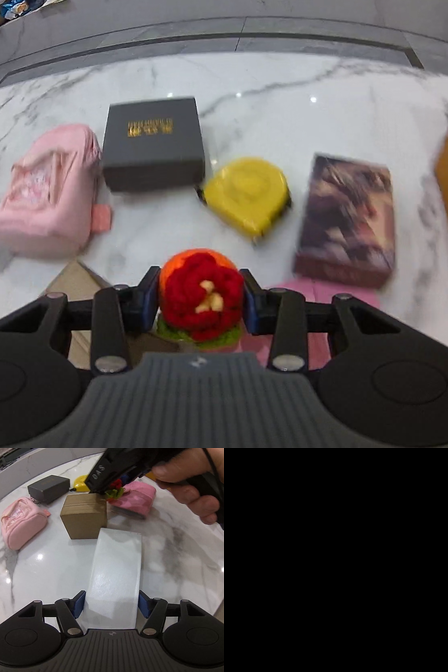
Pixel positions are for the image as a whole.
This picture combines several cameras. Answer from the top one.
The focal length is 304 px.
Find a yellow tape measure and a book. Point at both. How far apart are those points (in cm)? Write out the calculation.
Yellow tape measure: at (246, 195), depth: about 19.5 cm
Book: at (346, 215), depth: about 15.5 cm
Difference in the image plane: about 5.3 cm
Depth difference = 19.5 - 15.5 = 4.0 cm
Distance = sqrt(difference in the image plane^2 + depth difference^2) = sqrt(5.3^2 + 4.0^2) = 6.6 cm
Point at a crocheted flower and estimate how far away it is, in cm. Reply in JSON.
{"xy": [201, 302], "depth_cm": 11.0}
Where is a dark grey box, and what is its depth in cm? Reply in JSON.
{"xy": [153, 143], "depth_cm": 21.1}
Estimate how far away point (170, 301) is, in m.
0.110
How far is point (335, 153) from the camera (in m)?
0.226
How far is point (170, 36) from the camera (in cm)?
128.1
